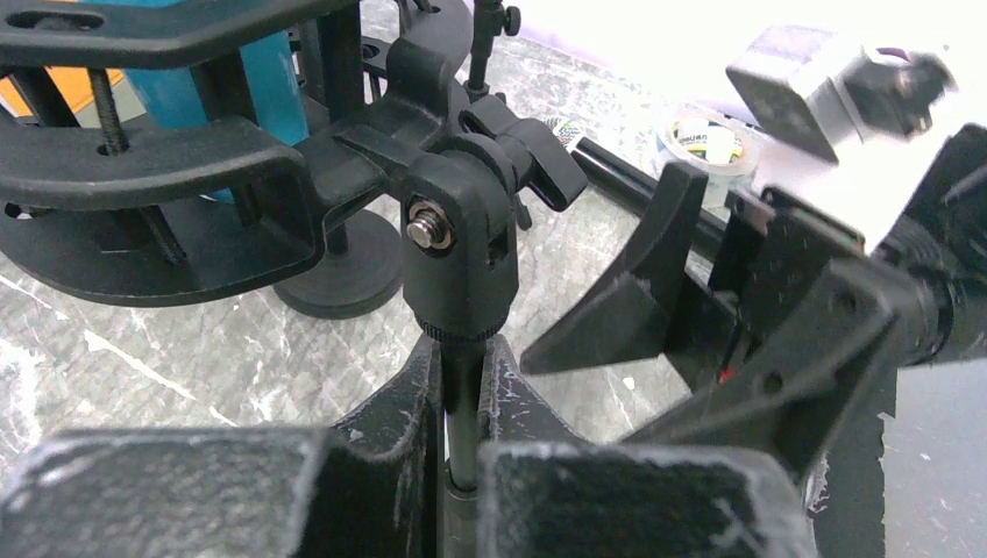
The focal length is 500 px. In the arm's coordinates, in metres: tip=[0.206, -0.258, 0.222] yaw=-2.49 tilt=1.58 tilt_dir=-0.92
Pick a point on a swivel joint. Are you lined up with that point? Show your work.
Swivel joint: pixel (460, 233)
Spot straight below the gripper: (471, 341)
Gap right in the image ≈ -0.007 m
Gap up in the image ≈ -0.011 m (measured parallel to the ground, though from here the point appears above the landing spot)
Image right, in the arm's axes = (cos(yaw), sin(yaw)) = (cos(-2.49), sin(-2.49)) = (-0.795, -0.606)
Image up, in the arm's axes = (-sin(yaw), cos(yaw)) = (0.606, -0.795)
Move = gap right × image right + gap up × image up = -0.007 × (-0.795, -0.606) + (-0.011) × (0.606, -0.795) = (-0.001, 0.013) m
New position = tip + move = (0.206, -0.258) + (-0.001, 0.013) = (0.205, -0.245) m
Distance to move = √((-0.001)² + 0.013²) = 0.013 m
Lined up (within 0.02 m)? 0.013 < 0.02, so yes
